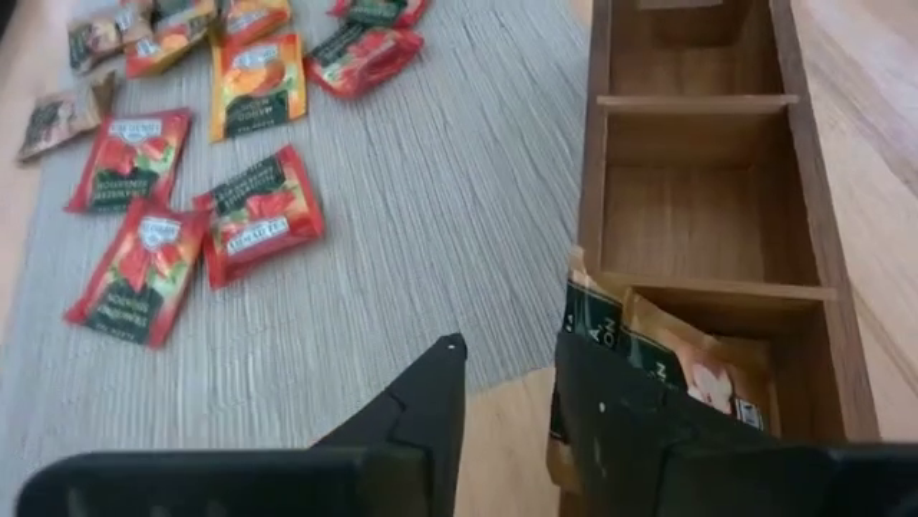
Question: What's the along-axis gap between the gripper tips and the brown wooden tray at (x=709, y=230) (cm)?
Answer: Approx. 9.3 cm.

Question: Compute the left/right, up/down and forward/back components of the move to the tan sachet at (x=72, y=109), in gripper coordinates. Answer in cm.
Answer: Left 28.5 cm / up 4.7 cm / forward 24.2 cm.

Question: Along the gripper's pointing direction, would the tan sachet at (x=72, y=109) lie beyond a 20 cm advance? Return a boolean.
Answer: True

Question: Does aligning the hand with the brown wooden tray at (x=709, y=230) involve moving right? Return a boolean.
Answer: True

